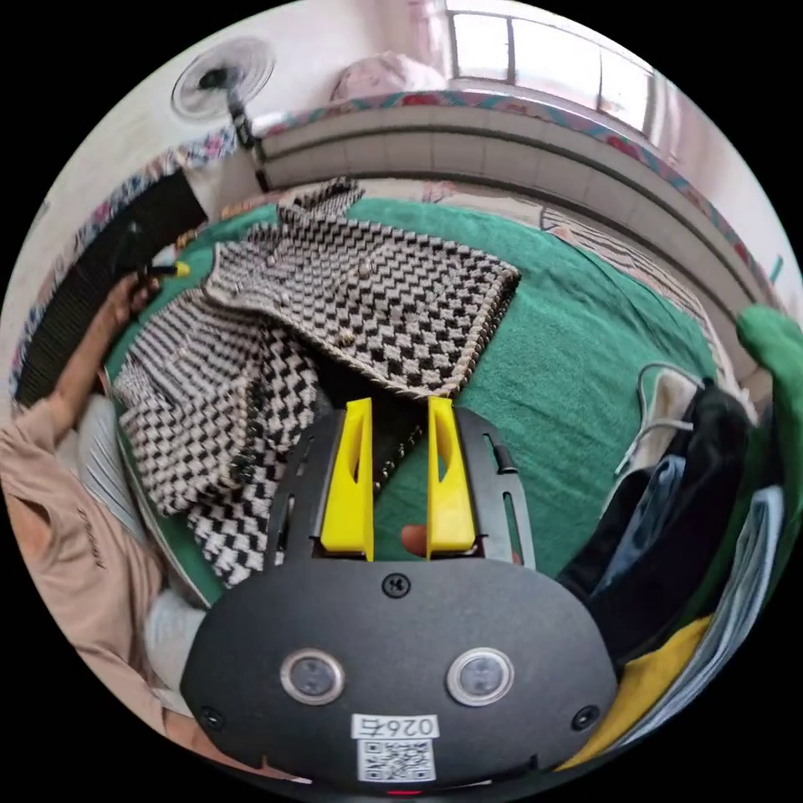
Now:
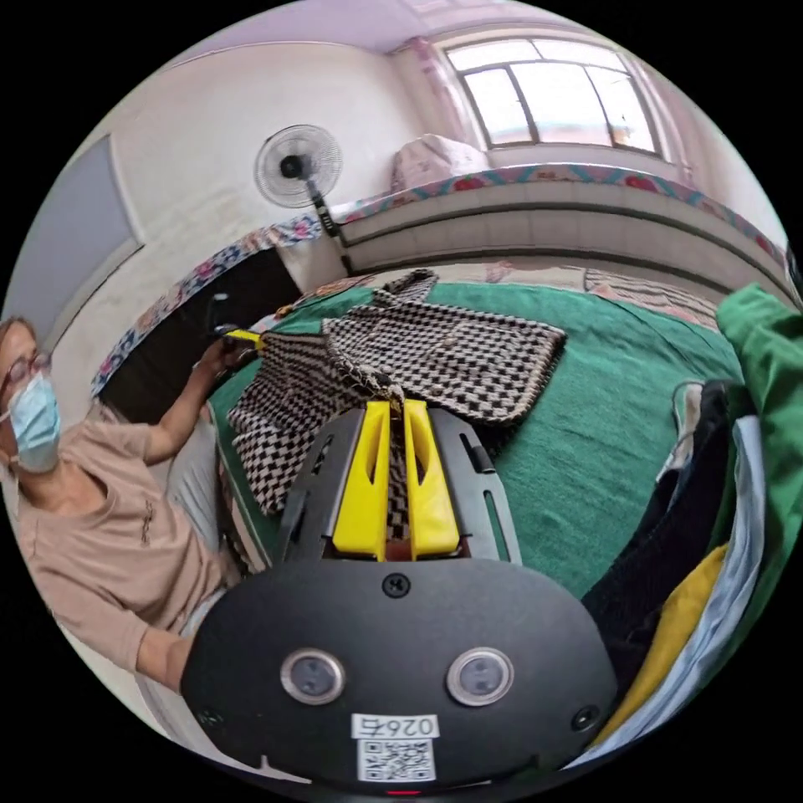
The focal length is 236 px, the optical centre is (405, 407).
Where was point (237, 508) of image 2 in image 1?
[143, 507]
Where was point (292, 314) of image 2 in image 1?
[192, 242]
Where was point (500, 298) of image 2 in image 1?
[438, 220]
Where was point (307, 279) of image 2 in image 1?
[215, 201]
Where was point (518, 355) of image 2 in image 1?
[457, 294]
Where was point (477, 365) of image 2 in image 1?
[400, 304]
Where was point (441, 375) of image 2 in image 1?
[352, 317]
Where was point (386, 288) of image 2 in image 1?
[296, 202]
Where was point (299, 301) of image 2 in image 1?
[203, 227]
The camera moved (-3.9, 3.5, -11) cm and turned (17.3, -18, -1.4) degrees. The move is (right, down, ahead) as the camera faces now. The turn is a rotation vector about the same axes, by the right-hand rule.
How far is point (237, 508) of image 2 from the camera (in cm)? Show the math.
In image 1: (143, 507)
Lens distortion: too large to triangulate
Depth by eye ≈ 45.5 cm
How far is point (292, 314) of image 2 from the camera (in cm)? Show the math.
In image 1: (192, 242)
Lens distortion: too large to triangulate
Depth by eye ≈ 132.6 cm
